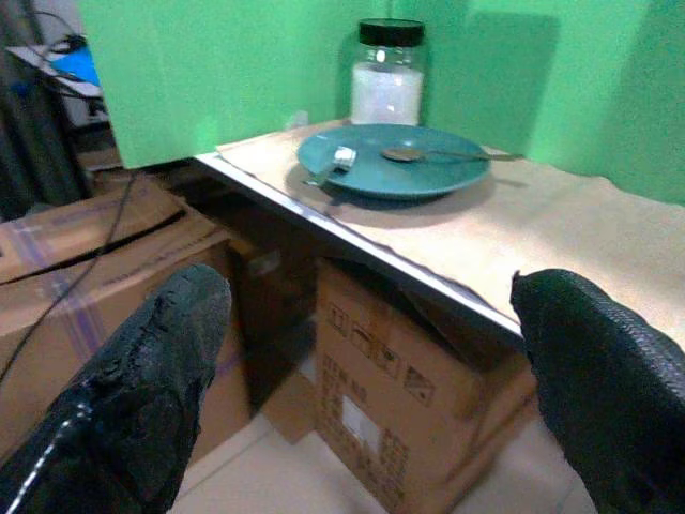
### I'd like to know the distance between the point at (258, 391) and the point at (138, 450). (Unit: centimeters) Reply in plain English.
Straight line: 102.2 cm.

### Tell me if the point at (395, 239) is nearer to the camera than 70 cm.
yes

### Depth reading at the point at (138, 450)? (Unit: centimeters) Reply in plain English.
Depth: 6.3 cm.

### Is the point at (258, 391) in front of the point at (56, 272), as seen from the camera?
no

